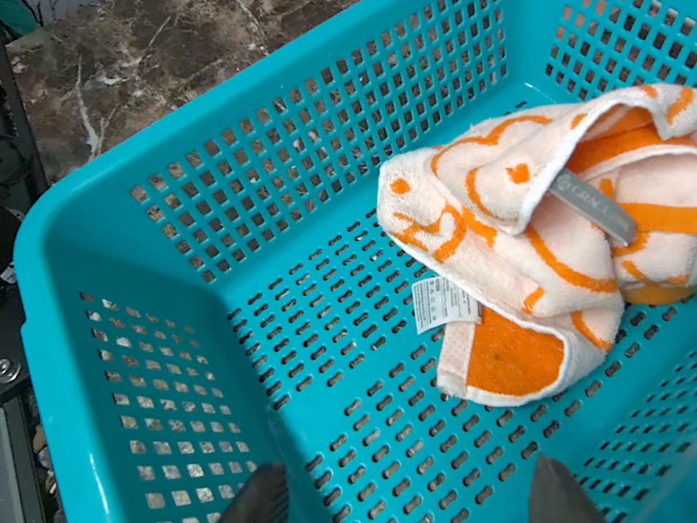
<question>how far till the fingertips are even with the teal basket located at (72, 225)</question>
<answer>141 mm</answer>
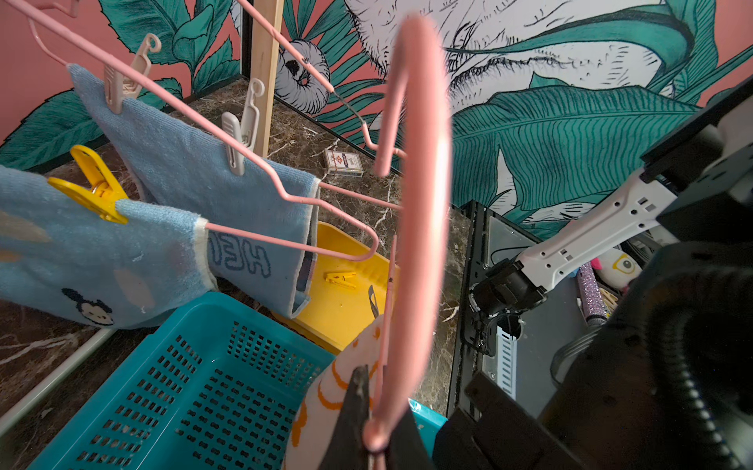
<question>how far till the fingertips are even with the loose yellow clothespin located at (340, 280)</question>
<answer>305 mm</answer>
